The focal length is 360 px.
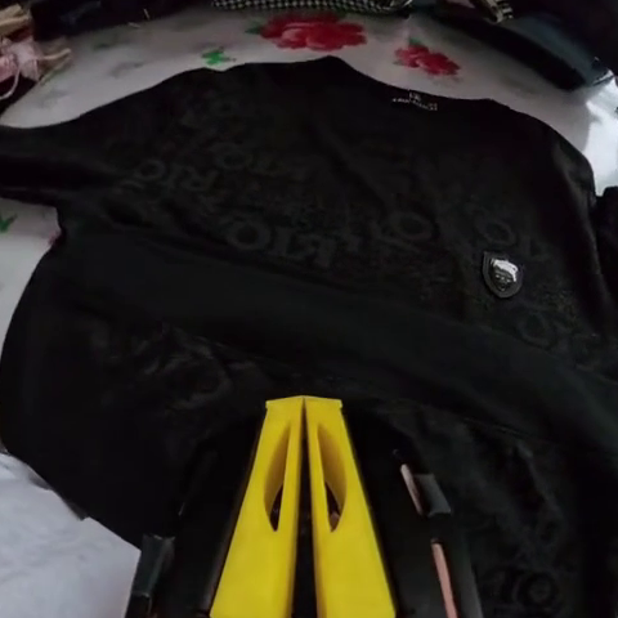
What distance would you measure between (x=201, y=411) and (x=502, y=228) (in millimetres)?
286

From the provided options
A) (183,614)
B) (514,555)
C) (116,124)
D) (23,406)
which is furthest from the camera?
(116,124)

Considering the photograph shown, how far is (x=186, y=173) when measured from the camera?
31.2 cm

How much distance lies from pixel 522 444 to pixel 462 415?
0.165 feet

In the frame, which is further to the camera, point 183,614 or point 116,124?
point 116,124

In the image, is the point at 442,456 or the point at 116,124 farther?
the point at 116,124

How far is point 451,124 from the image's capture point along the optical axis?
351 mm

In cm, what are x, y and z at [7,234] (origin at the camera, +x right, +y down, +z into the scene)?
(-31.4, -10.2, 30.9)

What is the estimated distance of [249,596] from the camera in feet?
0.165

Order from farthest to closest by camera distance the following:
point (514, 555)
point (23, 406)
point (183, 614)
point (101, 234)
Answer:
point (101, 234) → point (23, 406) → point (514, 555) → point (183, 614)

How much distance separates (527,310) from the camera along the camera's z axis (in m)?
0.264

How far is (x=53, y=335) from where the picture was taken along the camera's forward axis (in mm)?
240

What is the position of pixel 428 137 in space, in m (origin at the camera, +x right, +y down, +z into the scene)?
(0.117, -0.175, 0.342)

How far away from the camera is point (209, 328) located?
24.7cm

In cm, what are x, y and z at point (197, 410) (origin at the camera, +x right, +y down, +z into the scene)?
(-7.3, 6.4, 22.3)

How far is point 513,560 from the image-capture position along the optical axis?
182 millimetres

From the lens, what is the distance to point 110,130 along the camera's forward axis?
1.104 feet

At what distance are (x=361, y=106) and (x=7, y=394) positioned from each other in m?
0.428

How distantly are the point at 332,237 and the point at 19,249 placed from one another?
0.303 meters

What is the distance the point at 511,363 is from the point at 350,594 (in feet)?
0.778

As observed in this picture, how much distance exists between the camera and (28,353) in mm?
237

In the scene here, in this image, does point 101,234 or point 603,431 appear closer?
point 603,431

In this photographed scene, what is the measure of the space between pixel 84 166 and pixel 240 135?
0.506 ft
